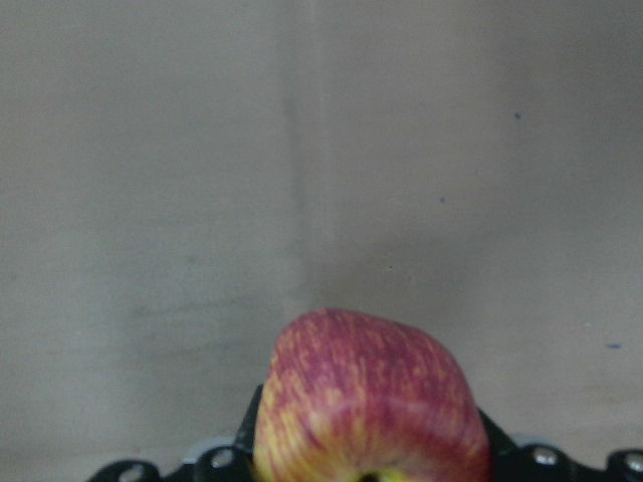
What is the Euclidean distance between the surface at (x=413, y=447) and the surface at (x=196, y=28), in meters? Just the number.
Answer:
0.178
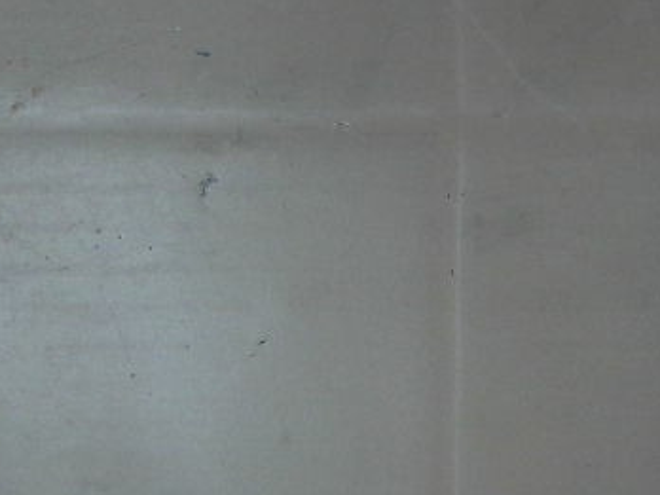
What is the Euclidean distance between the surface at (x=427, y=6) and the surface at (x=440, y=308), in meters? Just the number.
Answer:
0.143
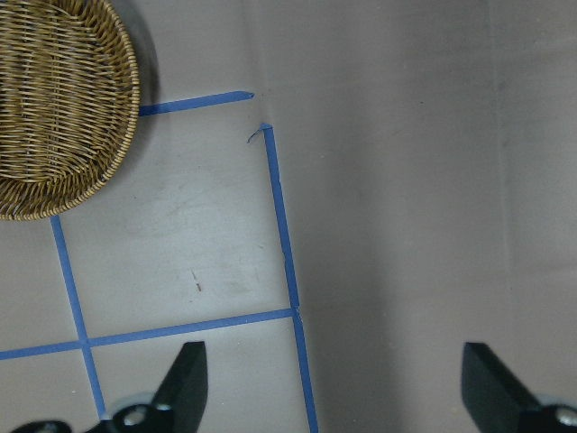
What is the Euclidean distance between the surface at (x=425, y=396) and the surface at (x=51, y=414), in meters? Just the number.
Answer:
0.435
